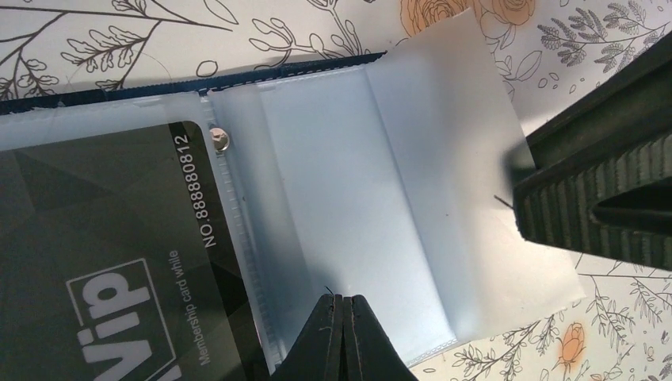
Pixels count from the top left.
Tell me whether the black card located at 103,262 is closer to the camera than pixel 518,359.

yes

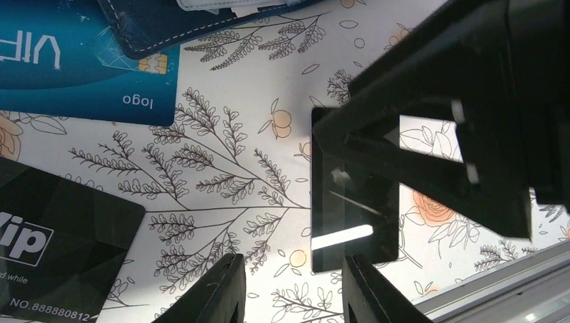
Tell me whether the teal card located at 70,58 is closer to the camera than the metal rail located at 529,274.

yes

